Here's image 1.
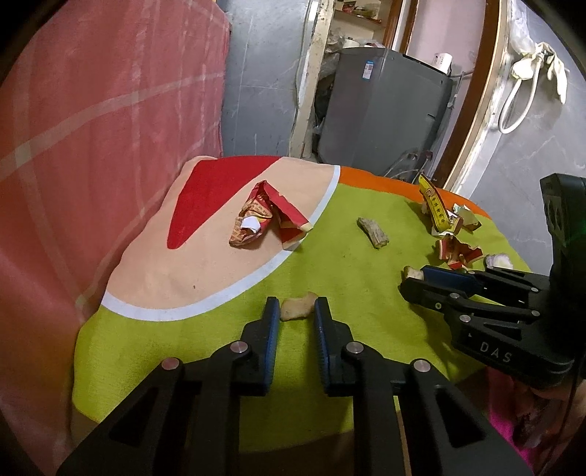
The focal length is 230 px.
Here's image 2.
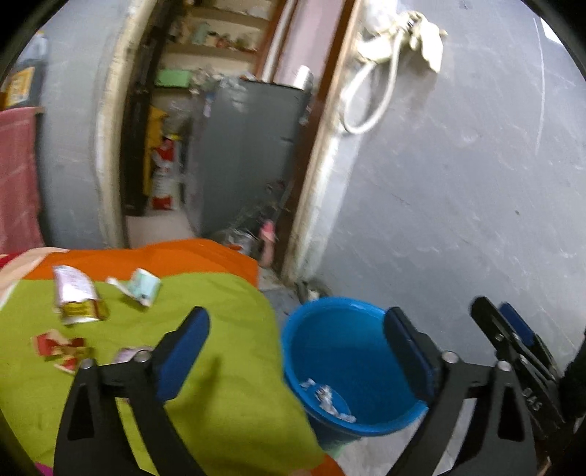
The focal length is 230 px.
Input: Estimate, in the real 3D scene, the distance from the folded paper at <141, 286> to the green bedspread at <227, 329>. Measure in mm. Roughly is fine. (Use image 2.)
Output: I'd say 106 millimeters.
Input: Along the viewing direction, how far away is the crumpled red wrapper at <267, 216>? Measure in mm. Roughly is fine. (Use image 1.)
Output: It's roughly 143 millimeters from the lens.
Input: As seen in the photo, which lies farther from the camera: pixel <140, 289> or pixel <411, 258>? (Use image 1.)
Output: Pixel <411, 258> lies farther out.
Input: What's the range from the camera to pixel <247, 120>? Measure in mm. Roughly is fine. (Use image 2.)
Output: The depth is 875 millimeters.
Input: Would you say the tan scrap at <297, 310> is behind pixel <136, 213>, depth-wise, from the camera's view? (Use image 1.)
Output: no
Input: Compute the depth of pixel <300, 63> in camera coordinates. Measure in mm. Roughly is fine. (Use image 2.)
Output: 1053 millimeters, roughly.
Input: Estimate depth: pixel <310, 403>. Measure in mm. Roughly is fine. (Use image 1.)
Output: Roughly 82 millimeters from the viewpoint.
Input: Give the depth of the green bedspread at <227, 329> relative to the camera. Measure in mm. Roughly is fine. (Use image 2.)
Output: It's about 180 millimeters away.
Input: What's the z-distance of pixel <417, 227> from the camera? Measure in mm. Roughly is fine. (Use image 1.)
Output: Its depth is about 220 millimeters.
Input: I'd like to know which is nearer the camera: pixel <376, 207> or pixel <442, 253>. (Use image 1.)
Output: Pixel <442, 253> is closer.
